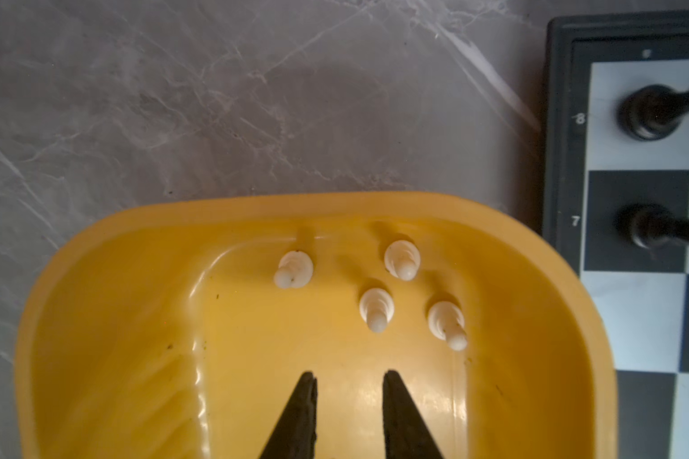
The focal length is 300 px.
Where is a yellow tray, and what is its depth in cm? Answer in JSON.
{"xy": [117, 326], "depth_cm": 11.1}
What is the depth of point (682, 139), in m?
0.107
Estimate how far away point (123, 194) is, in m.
0.152
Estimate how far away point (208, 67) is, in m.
0.143
